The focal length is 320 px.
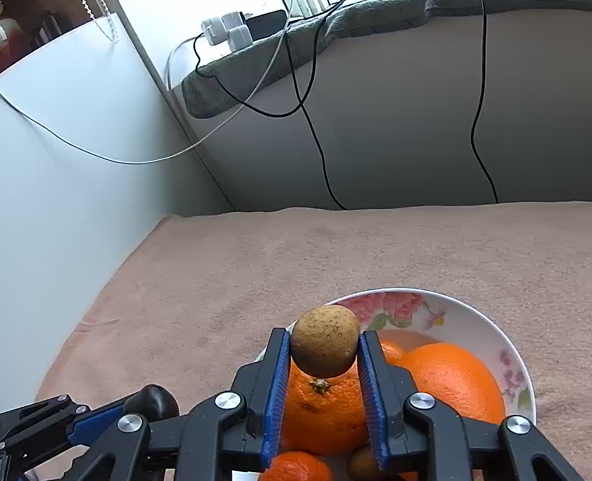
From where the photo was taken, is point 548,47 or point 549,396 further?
point 548,47

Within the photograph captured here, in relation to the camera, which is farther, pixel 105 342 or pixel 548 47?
pixel 105 342

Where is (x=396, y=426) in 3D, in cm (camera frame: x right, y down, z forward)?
(2.4, 4.5, 6.6)

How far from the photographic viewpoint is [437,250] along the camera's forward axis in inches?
9.99

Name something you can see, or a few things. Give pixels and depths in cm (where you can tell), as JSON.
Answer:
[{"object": "white panel", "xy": [3, 187]}, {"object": "brown speckled round fruit", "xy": [326, 340], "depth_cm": 10.9}, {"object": "floral plate", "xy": [486, 314]}]

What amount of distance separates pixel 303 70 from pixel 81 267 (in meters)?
0.430

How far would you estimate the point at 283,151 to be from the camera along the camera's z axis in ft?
1.660

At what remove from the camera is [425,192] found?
1.414 ft

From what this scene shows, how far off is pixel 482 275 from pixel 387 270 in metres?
0.080

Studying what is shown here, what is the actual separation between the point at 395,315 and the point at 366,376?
120 millimetres

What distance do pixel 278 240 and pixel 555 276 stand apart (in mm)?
272

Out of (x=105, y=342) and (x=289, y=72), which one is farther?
(x=289, y=72)

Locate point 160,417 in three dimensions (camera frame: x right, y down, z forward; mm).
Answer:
(-62, 77, 118)

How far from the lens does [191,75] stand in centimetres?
47.9

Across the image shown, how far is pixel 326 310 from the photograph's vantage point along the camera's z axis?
0.389 feet

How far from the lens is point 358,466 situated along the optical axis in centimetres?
13.6

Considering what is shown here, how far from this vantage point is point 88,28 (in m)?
0.373

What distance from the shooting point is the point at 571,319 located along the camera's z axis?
15.4 cm
